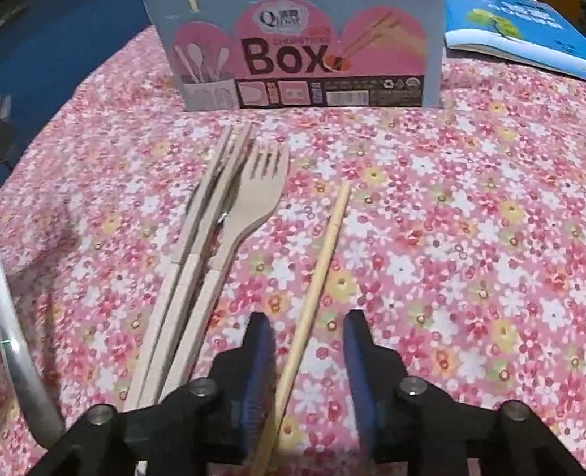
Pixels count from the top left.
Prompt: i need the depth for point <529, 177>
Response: 14.9 cm

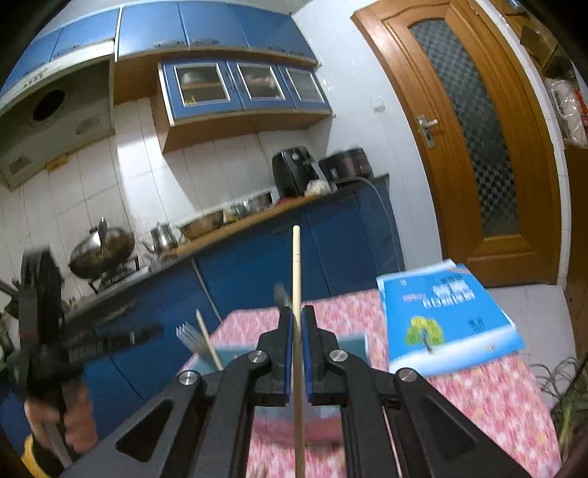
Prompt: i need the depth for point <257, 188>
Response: 133.8 cm

